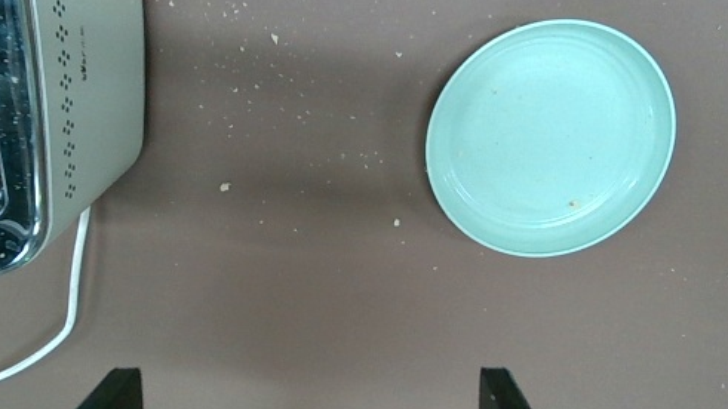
Query: Someone sees this photo reflected in a mirror. Which half, right or left, should they look at to find the crumb-dotted blue plate near (553, 126)?
[1] left
[2] right
Result: 1
Query: If this photo were mirrored left to right, would the crumb-dotted blue plate near (553, 126) end up on the right half?
[1] no
[2] yes
Result: 1
